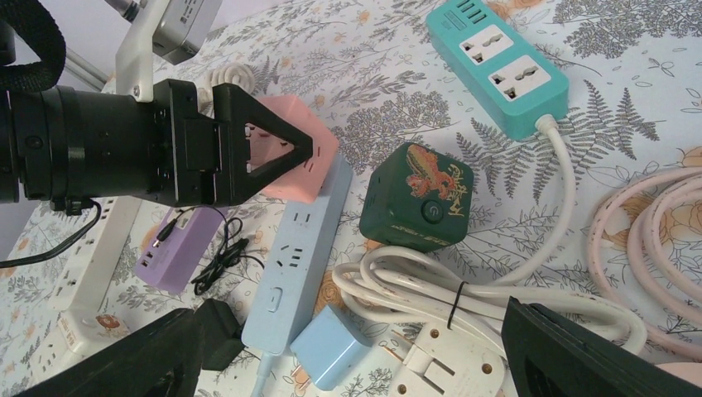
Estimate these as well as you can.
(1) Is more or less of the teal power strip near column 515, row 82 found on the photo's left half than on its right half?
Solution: less
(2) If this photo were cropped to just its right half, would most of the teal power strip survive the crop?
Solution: yes
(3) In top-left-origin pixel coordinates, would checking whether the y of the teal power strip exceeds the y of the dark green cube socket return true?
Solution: no
